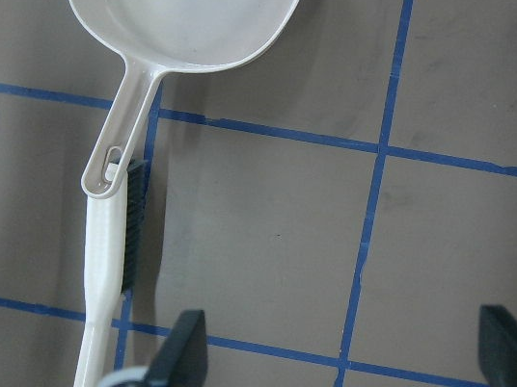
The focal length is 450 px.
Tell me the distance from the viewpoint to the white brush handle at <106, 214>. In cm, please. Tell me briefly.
Roughly 43 cm from the viewpoint.
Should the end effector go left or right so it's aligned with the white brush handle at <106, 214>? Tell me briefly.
I'd say left.
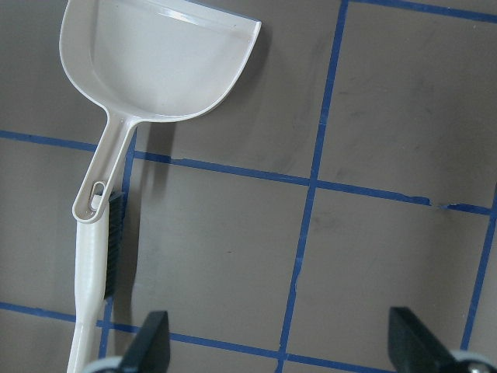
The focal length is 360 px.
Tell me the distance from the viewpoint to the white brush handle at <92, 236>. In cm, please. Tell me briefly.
Roughly 43 cm from the viewpoint.
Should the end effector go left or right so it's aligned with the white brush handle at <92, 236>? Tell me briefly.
I'd say left.
